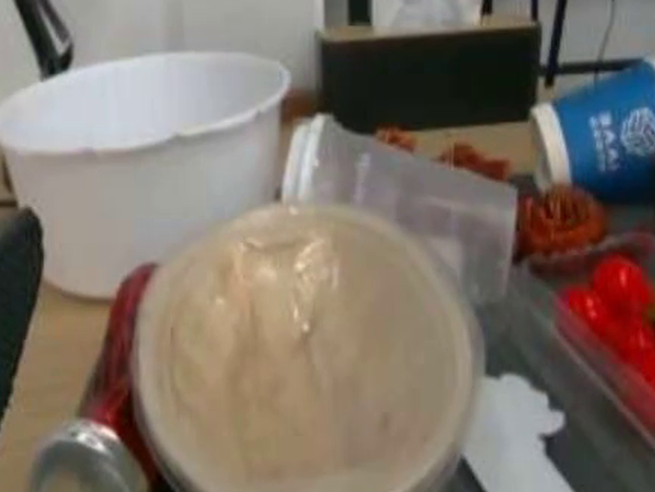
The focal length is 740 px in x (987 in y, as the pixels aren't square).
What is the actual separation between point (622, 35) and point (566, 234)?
274.5cm

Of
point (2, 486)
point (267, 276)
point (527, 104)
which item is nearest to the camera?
point (2, 486)

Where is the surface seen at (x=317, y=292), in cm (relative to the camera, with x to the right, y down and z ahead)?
(-0.5, 1.9, 40.4)

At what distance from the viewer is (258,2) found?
2.569ft

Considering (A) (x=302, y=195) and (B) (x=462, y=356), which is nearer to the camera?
(B) (x=462, y=356)

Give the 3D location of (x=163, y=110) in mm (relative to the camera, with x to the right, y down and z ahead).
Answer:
(-142, -87, 633)

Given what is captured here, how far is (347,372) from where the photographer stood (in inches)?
14.78

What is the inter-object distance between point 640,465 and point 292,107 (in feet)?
1.755

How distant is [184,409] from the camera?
0.982ft

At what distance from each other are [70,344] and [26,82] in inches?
18.72

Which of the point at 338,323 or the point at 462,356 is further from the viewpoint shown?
the point at 338,323

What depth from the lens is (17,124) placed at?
1.811 feet

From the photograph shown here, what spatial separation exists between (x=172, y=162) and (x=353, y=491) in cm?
25.3

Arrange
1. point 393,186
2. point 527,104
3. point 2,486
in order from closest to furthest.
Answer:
point 2,486
point 393,186
point 527,104

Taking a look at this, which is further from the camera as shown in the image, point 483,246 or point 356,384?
point 483,246

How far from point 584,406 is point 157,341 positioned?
0.205 m

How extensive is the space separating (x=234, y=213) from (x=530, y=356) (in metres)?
0.201

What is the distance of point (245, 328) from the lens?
1.267 ft

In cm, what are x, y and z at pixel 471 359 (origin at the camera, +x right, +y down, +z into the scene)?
(5.6, 3.3, 29.8)

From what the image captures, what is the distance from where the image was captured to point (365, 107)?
2.464ft

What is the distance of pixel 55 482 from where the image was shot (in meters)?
0.293

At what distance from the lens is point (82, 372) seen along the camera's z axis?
1.425 ft

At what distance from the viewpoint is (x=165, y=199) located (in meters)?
0.466
